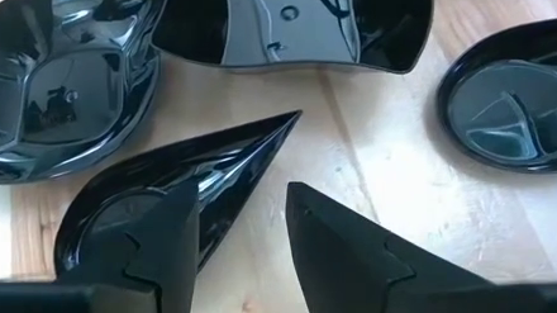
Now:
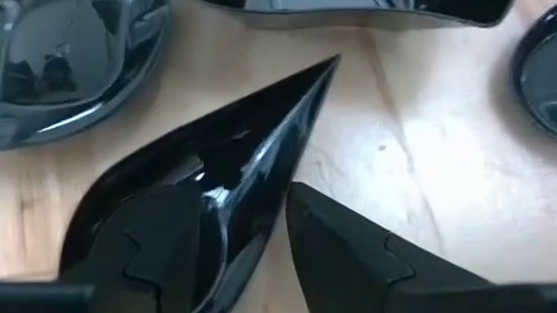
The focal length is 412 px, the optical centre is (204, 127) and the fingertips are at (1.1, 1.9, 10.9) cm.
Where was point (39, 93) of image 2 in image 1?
[53, 133]
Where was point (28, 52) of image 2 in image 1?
[42, 99]
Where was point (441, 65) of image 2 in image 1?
[385, 98]
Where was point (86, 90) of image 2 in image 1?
[91, 130]
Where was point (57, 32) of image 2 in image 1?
[66, 81]
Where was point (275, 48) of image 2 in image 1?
[250, 89]
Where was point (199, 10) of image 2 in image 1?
[184, 62]
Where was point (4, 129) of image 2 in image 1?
[25, 165]
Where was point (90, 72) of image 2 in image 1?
[94, 114]
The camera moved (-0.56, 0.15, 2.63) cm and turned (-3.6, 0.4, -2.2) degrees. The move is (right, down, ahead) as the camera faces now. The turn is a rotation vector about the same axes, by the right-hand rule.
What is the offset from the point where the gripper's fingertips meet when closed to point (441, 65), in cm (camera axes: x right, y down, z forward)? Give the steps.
Match in image 1: (385, 98)
Lens distortion: small
Without the rotation = (385, 98) rotated by (3.6, -0.4, 2.2) degrees = (384, 79)
Disparity in x = 384 - 441 = -57 px
Pixels from centre = 384 - 204 = 180 px
Depth = (focal length × move right - pixels from centre × move ahead) / disparity = (412 × (-0.56) - 180 × 2.63) / (-57) = (-230.72 - 473.4) / (-57) = -704.12 / (-57) = 12.4 cm
Right of the camera = (x - centre x) × depth / focal length = (441 - 204) × 12.4 / 412 = 7.1 cm
Down from the camera = (y - centre y) × depth / focal length = (65 - 127) × 12.4 / 412 = -1.9 cm
From the fingertips = (right, down, depth) - fingertips = (7.1, -1.9, 12.4) - (1.1, 1.9, 10.9) = (6.0, -3.8, 1.5) cm
Between the fingers? no
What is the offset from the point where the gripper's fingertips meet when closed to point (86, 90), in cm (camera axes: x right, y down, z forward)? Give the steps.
Match in image 1: (91, 130)
Lens distortion: small, but the shift is too small to rely on once the turn is undone
Depth by eye ≈ 13.3 cm
Right of the camera = (x - centre x) × depth / focal length = (86 - 204) × 13.3 / 412 = -3.8 cm
Down from the camera = (y - centre y) × depth / focal length = (90 - 127) × 13.3 / 412 = -1.2 cm
From the fingertips = (right, down, depth) - fingertips = (-3.8, -1.2, 13.3) - (1.1, 1.9, 10.9) = (-4.9, -3.1, 2.4) cm
Between the fingers? no
